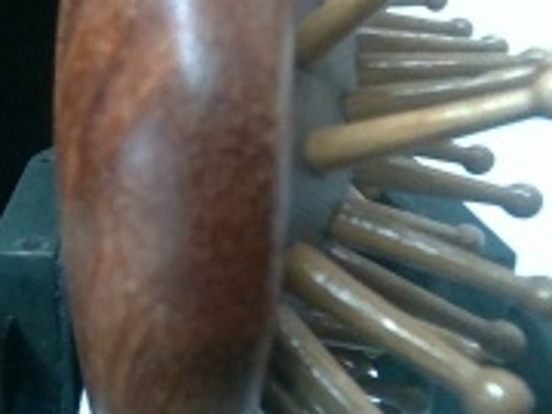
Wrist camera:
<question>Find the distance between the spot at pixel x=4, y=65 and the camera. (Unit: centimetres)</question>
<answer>115.1 cm</answer>
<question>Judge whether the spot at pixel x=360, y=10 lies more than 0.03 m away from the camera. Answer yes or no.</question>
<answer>yes</answer>
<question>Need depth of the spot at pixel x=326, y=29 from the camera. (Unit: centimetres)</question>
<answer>6.2 cm</answer>
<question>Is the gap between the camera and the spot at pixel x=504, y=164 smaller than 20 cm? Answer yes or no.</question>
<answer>no</answer>
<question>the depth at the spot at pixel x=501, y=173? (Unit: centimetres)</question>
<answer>32.2 cm</answer>
